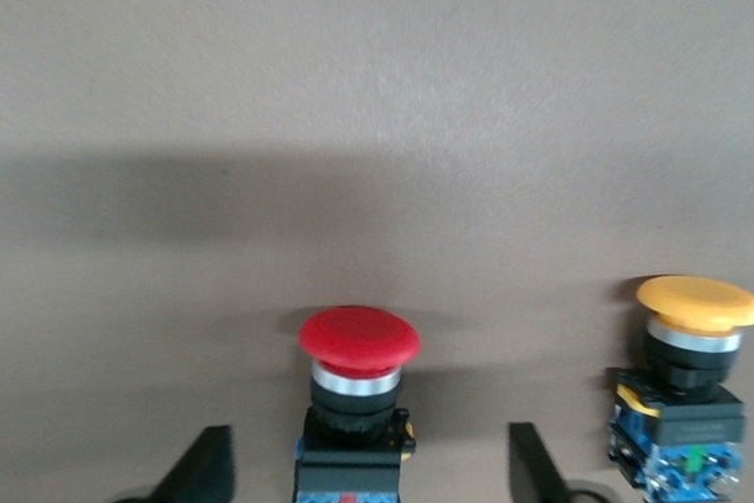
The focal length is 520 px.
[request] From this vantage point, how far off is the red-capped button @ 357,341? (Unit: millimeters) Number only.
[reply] 155
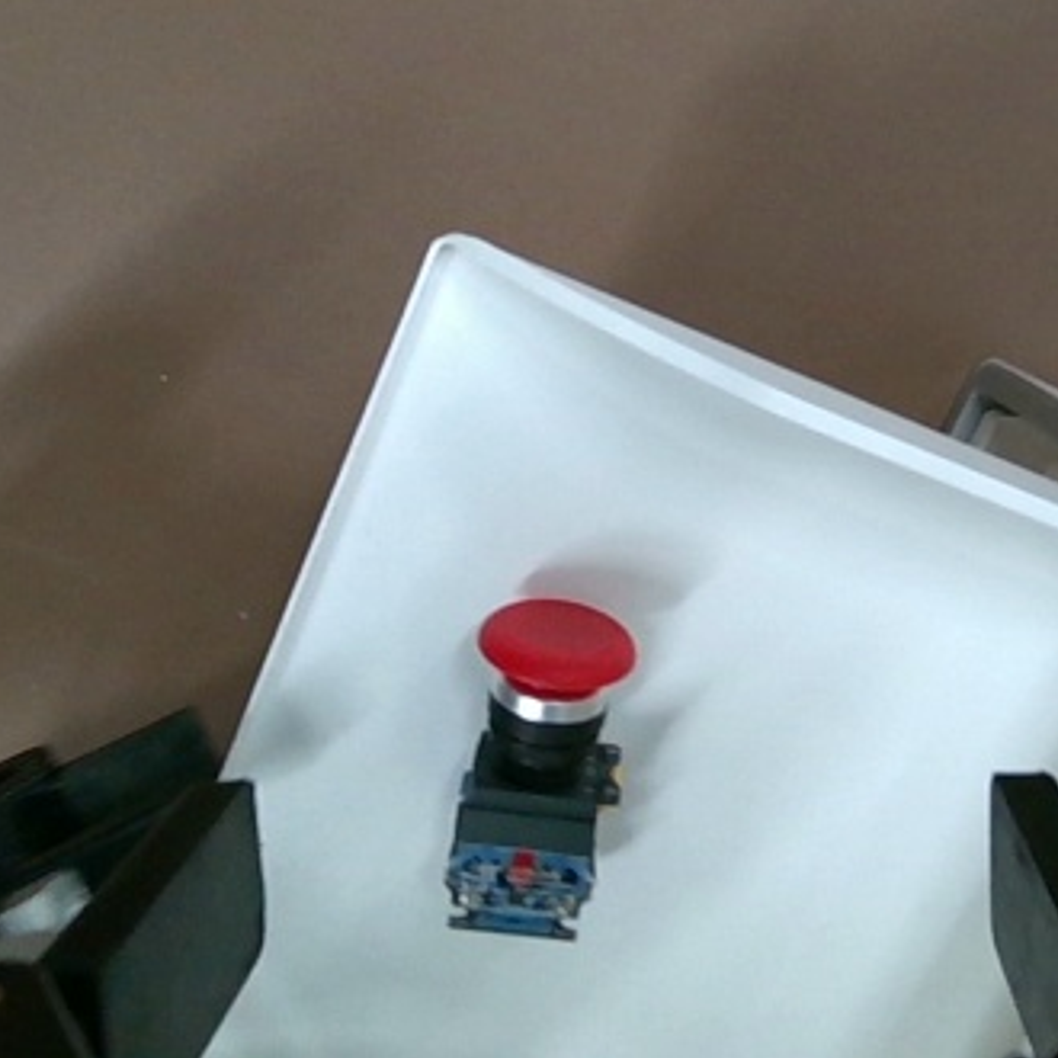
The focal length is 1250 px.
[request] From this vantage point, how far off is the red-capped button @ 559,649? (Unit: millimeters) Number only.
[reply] 291
